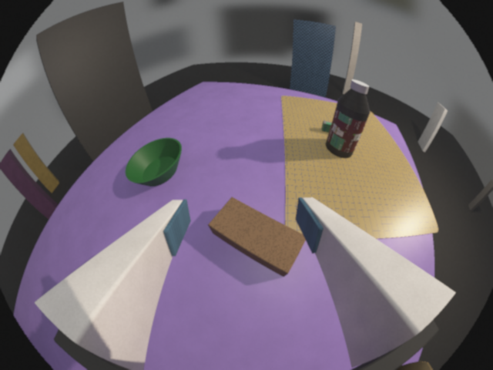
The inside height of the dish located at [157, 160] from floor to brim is 3 cm.
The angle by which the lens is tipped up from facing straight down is 39 degrees.
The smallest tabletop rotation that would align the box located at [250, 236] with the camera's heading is 53 degrees.
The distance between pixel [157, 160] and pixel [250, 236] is 24 cm.
